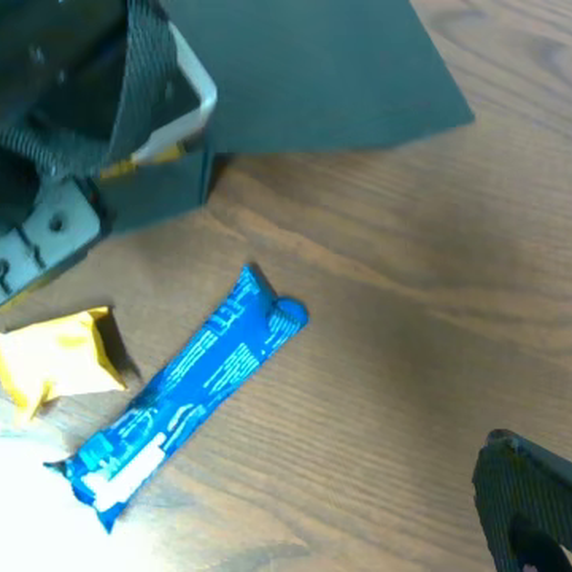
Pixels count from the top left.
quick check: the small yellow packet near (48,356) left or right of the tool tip Easy: left.
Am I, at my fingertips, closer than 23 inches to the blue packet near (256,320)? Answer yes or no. Yes
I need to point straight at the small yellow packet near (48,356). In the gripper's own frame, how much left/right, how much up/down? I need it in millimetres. It's 110 millimetres to the left and 105 millimetres down.
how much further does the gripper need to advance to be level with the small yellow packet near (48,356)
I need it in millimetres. Estimated 202 millimetres.
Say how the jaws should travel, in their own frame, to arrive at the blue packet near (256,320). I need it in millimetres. In the gripper's own frame, the offset from the fingertips to the blue packet near (256,320) is 20 millimetres to the right, 86 millimetres down and 218 millimetres forward.
